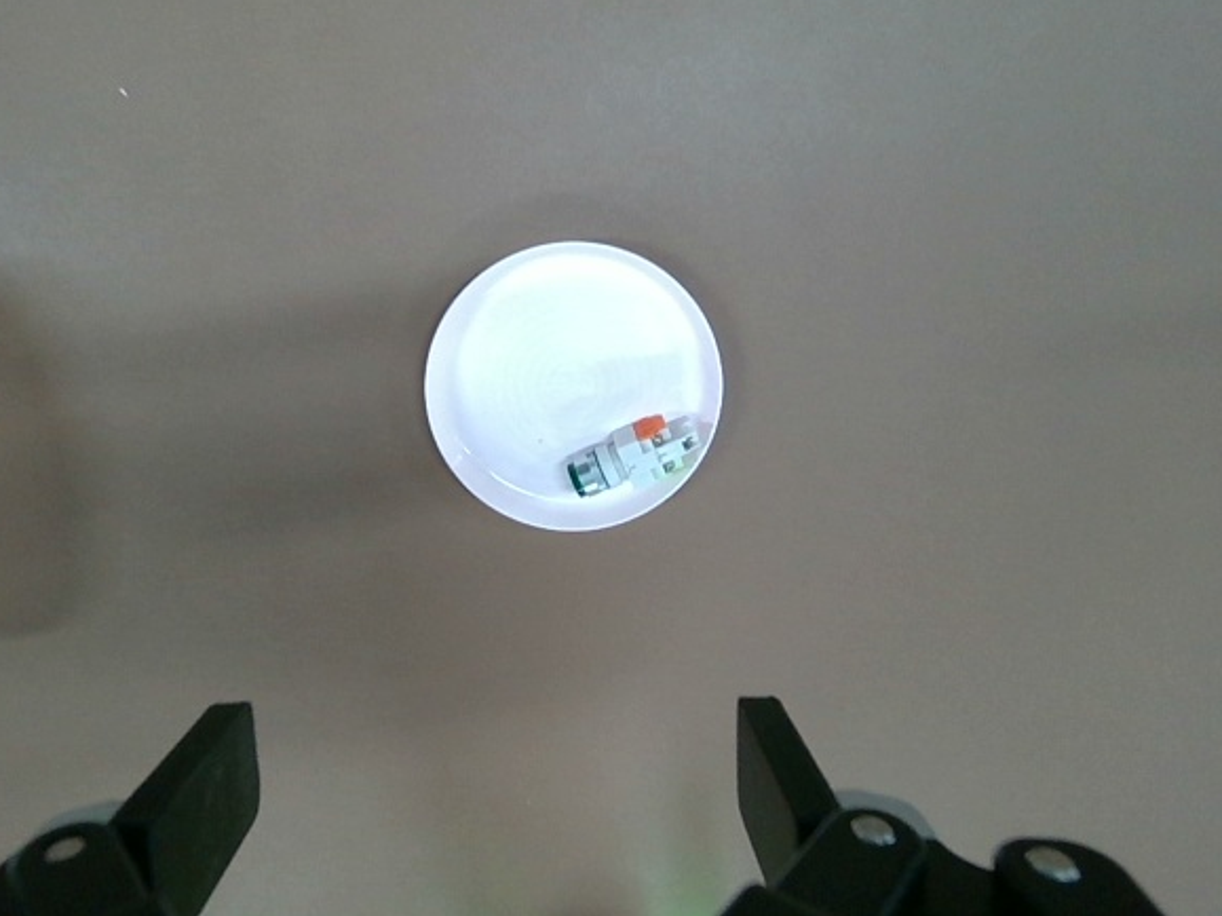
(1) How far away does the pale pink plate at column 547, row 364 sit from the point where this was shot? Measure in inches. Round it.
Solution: 20 in
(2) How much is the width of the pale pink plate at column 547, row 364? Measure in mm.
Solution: 187 mm
